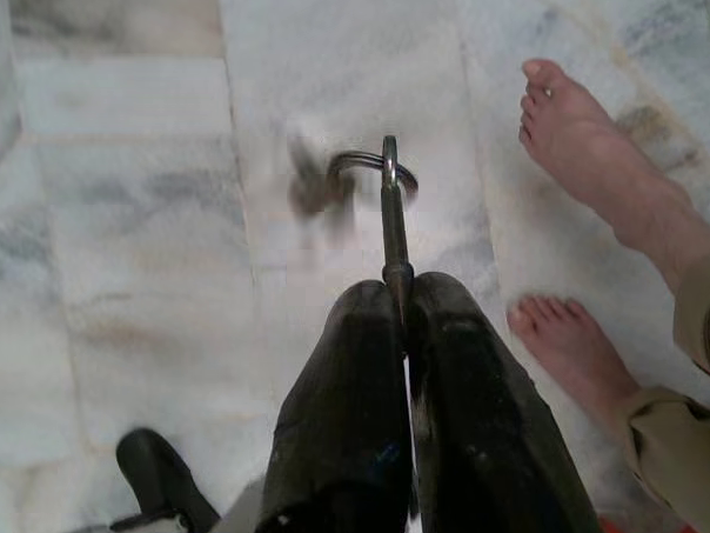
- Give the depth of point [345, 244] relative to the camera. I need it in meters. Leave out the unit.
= 0.636
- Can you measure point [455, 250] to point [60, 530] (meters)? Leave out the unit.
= 0.671
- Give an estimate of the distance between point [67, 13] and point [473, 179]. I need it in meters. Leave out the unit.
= 0.637
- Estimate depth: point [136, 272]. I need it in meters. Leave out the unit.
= 0.664
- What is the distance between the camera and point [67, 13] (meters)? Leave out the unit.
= 0.689
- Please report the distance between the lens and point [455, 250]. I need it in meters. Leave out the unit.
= 0.628
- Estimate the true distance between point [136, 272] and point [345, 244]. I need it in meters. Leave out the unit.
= 0.297
